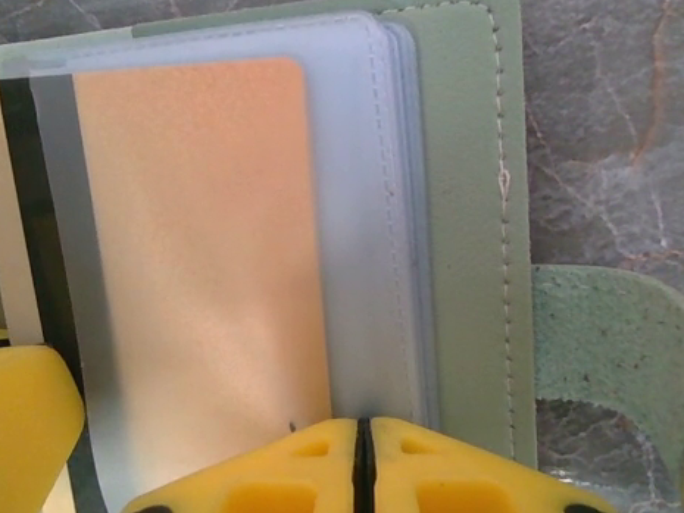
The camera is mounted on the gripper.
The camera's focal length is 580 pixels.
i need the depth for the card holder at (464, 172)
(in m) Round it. 0.08 m
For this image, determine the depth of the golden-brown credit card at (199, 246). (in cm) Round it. 9 cm
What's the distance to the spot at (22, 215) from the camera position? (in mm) 92 mm
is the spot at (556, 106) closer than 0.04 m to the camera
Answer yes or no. No
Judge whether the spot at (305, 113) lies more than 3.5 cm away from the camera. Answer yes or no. Yes
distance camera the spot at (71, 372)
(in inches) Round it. 4 in
